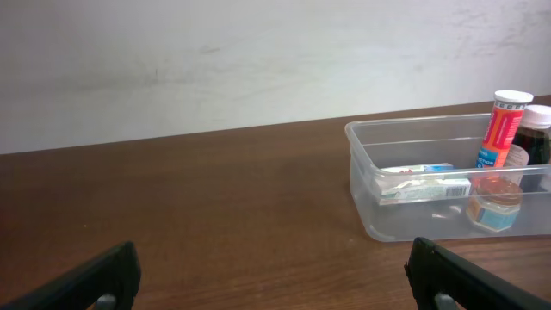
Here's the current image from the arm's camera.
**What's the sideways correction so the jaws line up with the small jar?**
Right by 229 mm

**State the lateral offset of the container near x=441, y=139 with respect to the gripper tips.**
Right by 226 mm

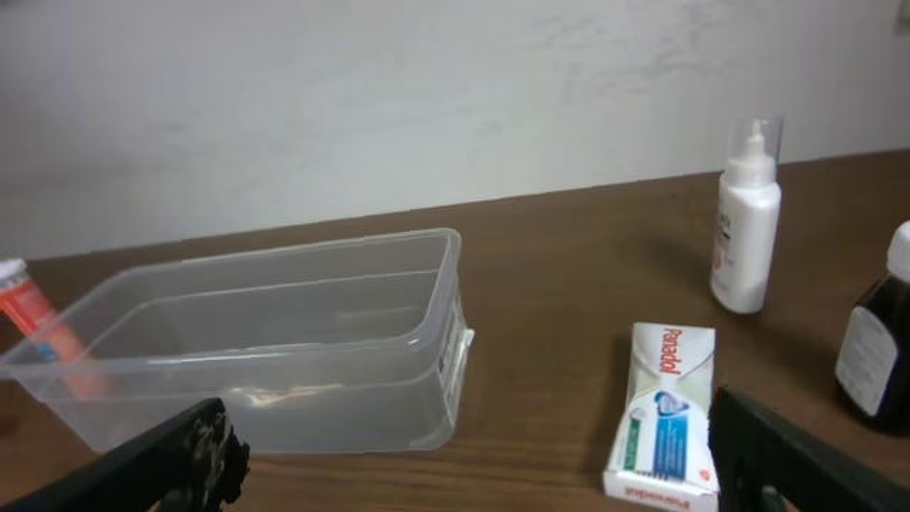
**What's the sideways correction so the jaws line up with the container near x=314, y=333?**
Left by 123 mm

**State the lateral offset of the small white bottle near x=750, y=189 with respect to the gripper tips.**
Right by 197 mm

